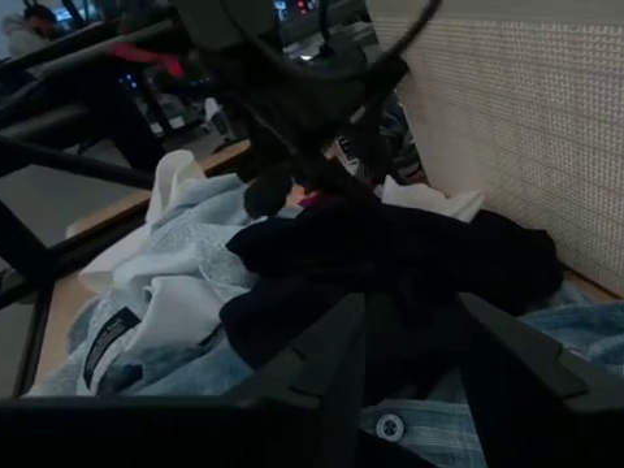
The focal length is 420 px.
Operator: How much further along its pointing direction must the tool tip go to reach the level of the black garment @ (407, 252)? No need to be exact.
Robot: For the fingertips to be even with the black garment @ (407, 252), the arm must advance 126 mm.
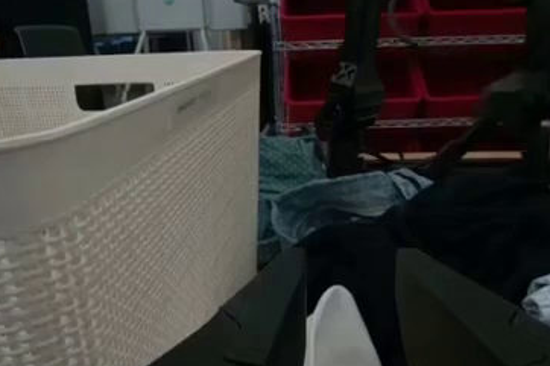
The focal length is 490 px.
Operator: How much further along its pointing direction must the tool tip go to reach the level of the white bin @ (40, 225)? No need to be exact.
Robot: For the fingertips to be even with the white bin @ (40, 225), the arm must advance 30 mm.
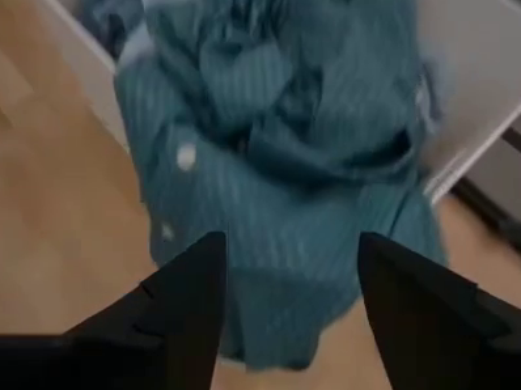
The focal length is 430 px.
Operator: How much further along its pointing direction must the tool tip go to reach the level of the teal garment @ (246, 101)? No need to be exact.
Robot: For the fingertips to be even with the teal garment @ (246, 101), the arm must advance 196 mm.
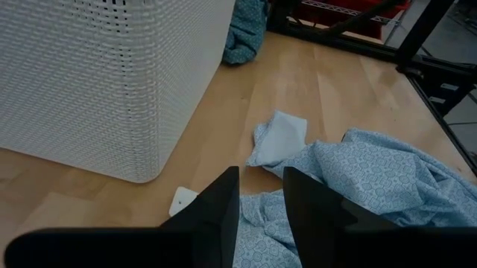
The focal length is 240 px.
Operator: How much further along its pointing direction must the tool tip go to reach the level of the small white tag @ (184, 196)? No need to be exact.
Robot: For the fingertips to be even with the small white tag @ (184, 196), the arm must advance 117 mm.
